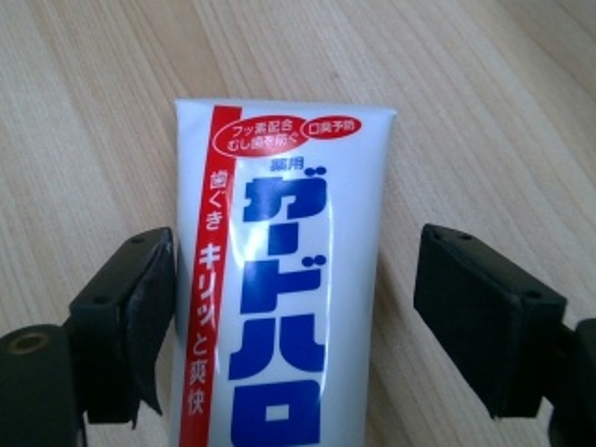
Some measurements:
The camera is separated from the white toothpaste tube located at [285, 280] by 9.0 centimeters.
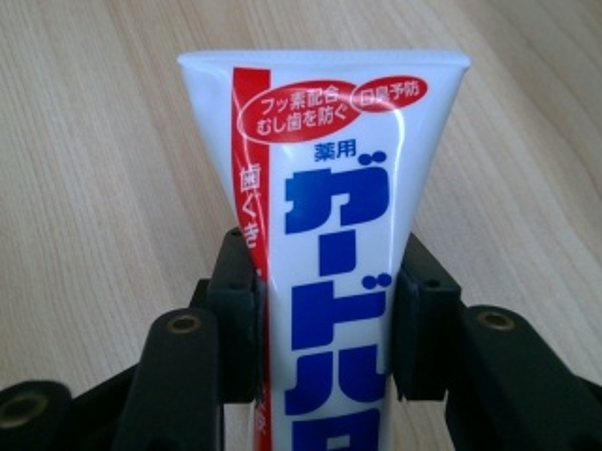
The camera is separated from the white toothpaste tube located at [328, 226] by 7.7 centimeters.
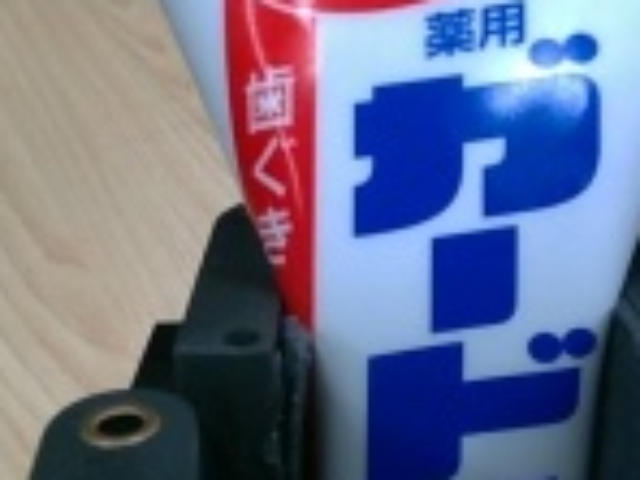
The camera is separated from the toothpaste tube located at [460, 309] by 8.1 centimeters.
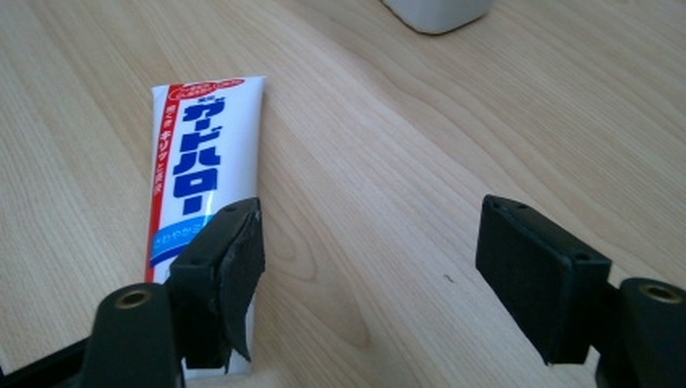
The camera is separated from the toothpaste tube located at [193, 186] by 14.3 centimeters.
